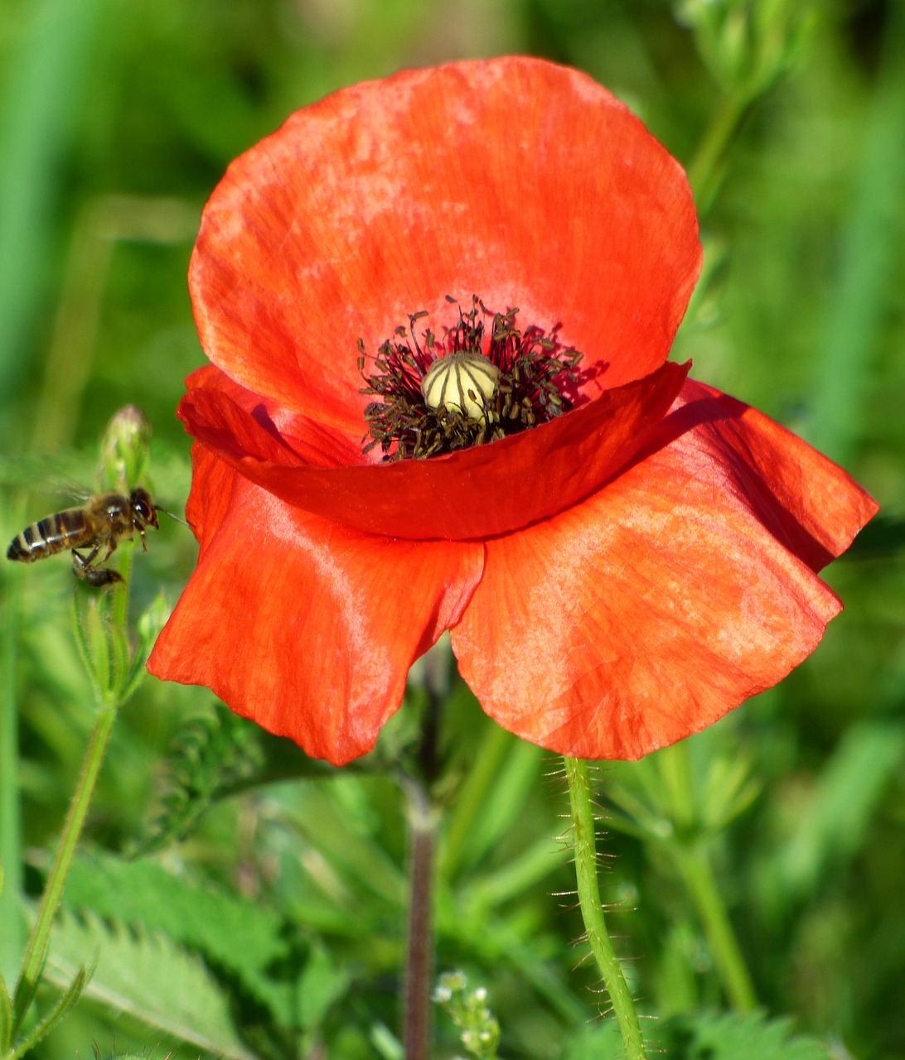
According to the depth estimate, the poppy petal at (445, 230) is 0.20 m from the camera.
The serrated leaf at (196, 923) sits 0.20 m from the camera.
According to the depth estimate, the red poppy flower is 0.17 m from the camera.
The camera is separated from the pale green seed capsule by 0.19 m.
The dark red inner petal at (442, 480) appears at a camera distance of 0.16 m.
